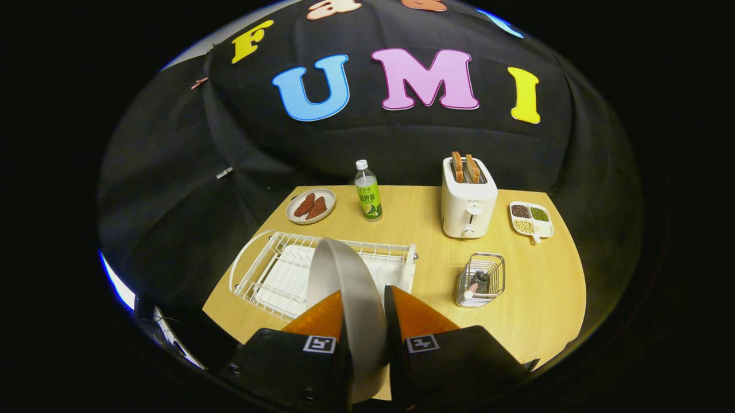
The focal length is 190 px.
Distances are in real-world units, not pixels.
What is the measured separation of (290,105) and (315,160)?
29.9 cm

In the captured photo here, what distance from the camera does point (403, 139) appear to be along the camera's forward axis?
24.47 inches

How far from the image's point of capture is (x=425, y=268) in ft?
1.378

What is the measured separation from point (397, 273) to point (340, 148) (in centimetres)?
55.6

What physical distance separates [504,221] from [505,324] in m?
0.355

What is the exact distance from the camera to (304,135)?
2.156ft

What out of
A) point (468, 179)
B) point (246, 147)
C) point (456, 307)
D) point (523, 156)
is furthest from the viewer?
point (246, 147)

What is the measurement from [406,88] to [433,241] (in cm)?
55.9

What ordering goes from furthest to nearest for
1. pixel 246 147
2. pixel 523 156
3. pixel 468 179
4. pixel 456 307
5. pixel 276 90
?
pixel 246 147 > pixel 523 156 > pixel 276 90 > pixel 468 179 > pixel 456 307

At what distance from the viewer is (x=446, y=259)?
1.397 ft

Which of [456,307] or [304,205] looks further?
[304,205]

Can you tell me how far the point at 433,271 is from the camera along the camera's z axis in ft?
1.334

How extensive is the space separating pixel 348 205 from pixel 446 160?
0.367 metres

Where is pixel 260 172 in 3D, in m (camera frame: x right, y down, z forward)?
(-0.569, -0.240, 0.812)

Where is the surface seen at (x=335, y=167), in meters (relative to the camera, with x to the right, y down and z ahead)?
(-0.158, -0.223, 0.756)

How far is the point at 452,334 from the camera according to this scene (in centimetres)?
6.5

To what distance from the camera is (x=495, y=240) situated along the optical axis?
17.10 inches

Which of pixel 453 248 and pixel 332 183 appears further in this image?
pixel 332 183

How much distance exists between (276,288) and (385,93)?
0.747m

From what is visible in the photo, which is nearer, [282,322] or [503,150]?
[282,322]

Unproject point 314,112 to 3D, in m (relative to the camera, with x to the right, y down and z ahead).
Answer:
(-0.216, -0.433, 0.575)

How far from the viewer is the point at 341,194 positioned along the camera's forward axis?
2.366 ft

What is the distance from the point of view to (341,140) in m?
0.656
